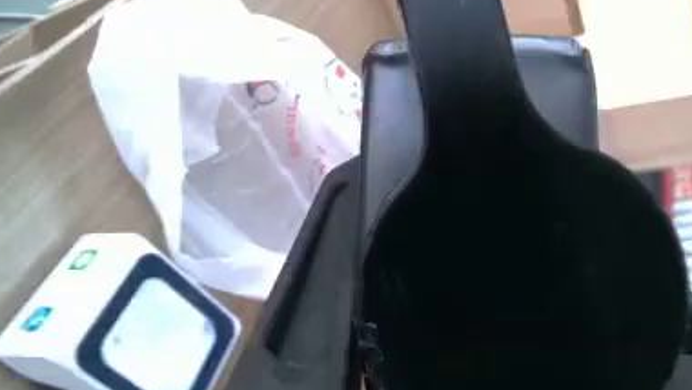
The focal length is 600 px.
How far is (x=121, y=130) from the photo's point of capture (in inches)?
17.05

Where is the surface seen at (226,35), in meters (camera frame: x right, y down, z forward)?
(-0.085, -0.116, 0.444)

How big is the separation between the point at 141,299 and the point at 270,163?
246 mm

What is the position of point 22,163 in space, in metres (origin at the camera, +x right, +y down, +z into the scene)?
(-0.197, -0.019, 0.386)

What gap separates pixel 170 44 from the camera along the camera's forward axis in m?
0.41

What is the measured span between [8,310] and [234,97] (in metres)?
0.25

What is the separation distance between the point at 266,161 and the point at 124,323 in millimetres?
261

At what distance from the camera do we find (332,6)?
0.72 m

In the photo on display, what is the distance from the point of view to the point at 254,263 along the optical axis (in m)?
0.48

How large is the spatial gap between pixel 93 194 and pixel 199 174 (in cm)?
9.5

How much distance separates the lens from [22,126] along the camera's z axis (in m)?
0.39

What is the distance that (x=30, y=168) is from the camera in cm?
39.0

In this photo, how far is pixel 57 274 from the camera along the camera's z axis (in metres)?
0.38

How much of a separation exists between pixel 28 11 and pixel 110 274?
3.307 ft

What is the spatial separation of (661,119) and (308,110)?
1.767ft

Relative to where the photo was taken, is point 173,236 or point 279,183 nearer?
point 173,236

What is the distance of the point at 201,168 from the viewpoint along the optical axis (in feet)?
1.65

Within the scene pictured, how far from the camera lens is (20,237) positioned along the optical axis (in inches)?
14.93

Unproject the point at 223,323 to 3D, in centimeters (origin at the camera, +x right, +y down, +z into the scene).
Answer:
(-8.3, 8.9, 41.7)
